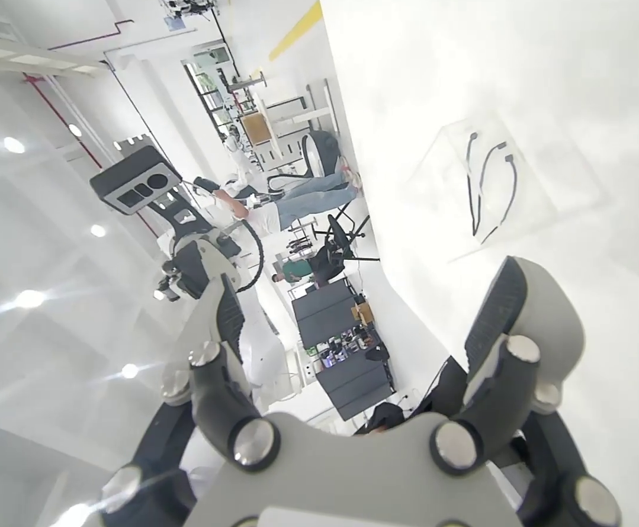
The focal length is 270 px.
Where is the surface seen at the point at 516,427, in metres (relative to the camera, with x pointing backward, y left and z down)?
(-0.056, -0.046, 0.038)

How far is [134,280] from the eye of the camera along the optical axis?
493.7cm

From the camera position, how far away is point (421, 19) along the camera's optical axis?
0.657 feet

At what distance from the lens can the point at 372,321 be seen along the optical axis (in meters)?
5.117

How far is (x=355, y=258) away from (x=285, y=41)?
2.607 metres

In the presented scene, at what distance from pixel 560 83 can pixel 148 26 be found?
22.879 ft

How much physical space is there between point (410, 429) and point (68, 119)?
23.838 ft

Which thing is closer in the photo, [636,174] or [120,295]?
[636,174]

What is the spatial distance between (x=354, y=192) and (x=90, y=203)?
181.27 inches

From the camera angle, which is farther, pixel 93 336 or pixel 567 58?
pixel 93 336

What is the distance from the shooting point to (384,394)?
5.291 meters

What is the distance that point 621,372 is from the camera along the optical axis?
147 mm

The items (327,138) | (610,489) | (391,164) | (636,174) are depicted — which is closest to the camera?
(636,174)

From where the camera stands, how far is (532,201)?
162 mm

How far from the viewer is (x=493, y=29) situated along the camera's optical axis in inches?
5.74

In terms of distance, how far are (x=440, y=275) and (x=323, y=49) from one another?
100.07 inches

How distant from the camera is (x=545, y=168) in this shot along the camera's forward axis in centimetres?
14.6

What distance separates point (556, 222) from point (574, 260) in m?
0.027

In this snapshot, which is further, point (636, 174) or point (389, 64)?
point (389, 64)

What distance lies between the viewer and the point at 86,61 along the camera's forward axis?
4.965m

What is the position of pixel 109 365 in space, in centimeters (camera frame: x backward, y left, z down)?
(-405.1, 274.4, 135.9)

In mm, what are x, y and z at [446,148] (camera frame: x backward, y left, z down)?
(-228, -121, -108)

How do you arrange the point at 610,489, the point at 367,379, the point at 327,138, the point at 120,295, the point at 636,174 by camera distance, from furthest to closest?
the point at 367,379
the point at 120,295
the point at 327,138
the point at 610,489
the point at 636,174
